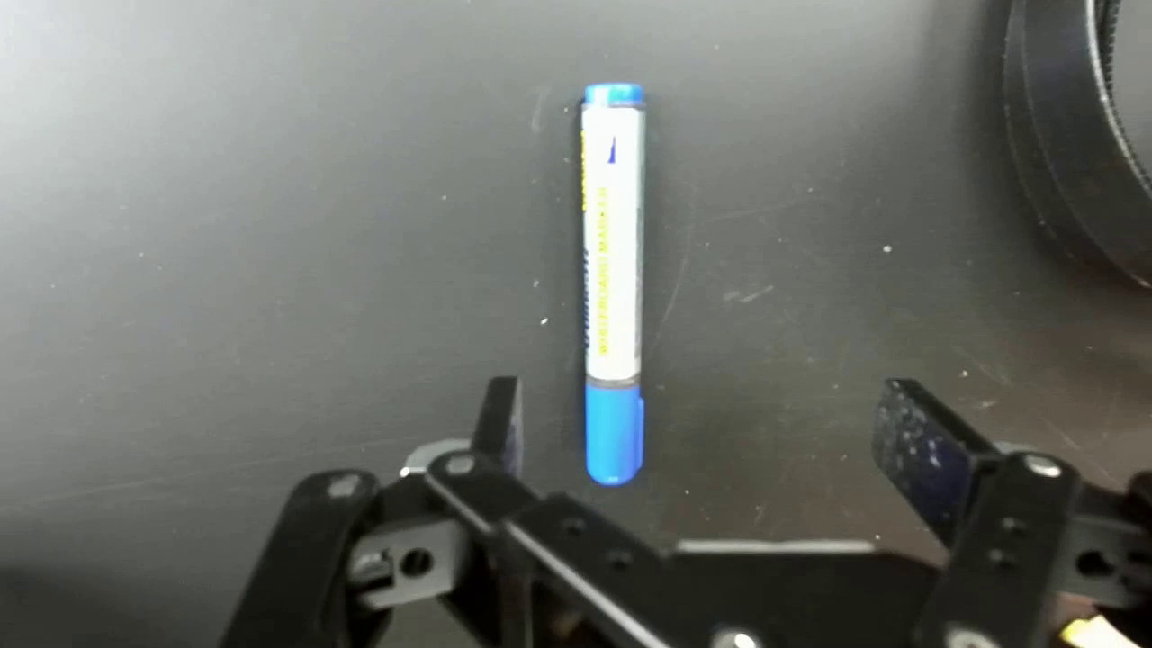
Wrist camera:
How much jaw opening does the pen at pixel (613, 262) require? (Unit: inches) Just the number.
0.7

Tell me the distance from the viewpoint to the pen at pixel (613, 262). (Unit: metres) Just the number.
0.203

